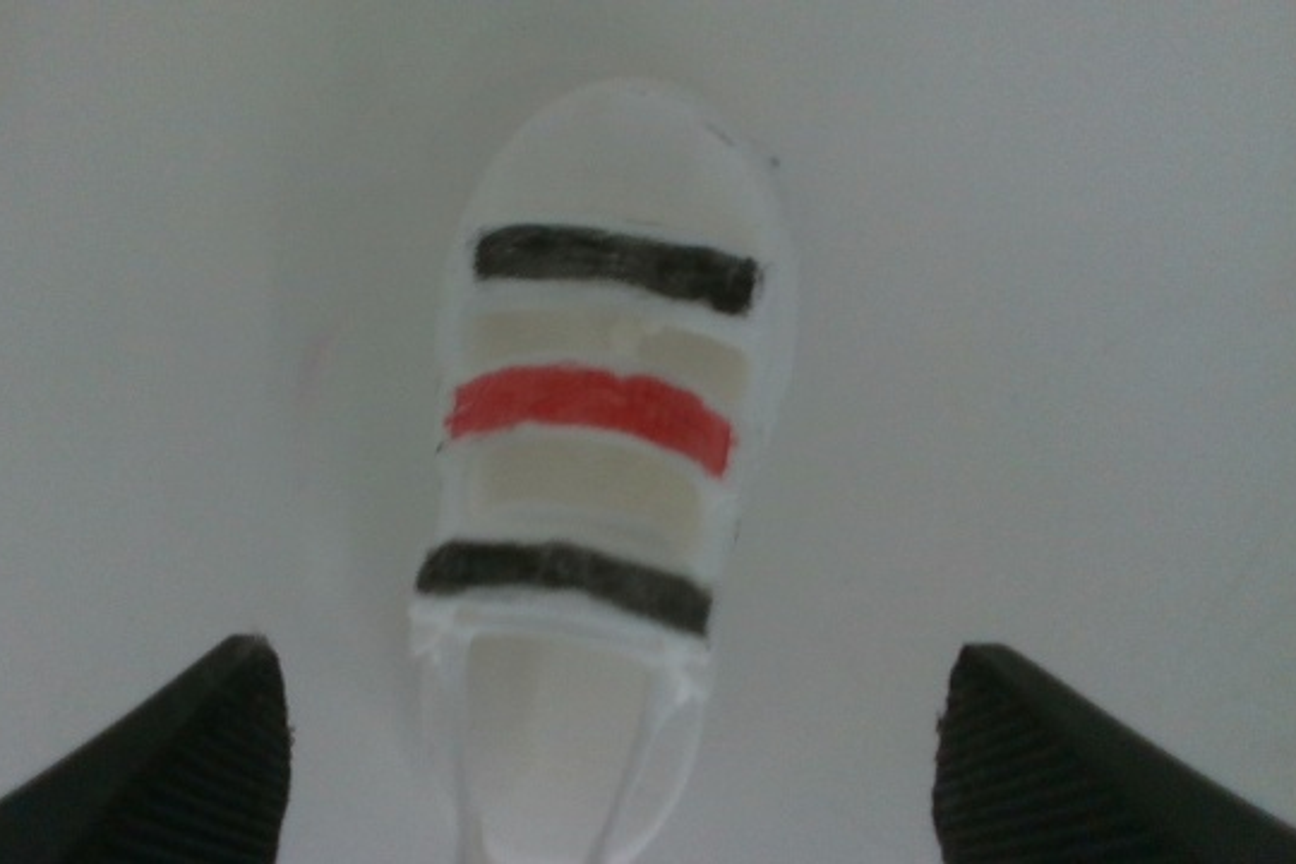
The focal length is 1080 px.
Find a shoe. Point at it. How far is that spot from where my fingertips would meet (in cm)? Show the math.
Where the fingertips would meet: pixel (610, 719), depth ≈ 11.9 cm
Shoe: pixel (598, 433), depth ≈ 14.8 cm
Forward = object depth − fingertip depth = 14.8 − 11.9 = 2.9 cm
Right of the fingertips ≈ 0.0 cm
Down from the fingertips ≈ -3.1 cm
Straight-line distance = √(forward² + right² + down²) = √(2.9² + 0.0² + (-3.1)²) = 4.2 cm
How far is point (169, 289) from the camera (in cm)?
19.3
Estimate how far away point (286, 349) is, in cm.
19.2
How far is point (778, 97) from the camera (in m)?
0.18
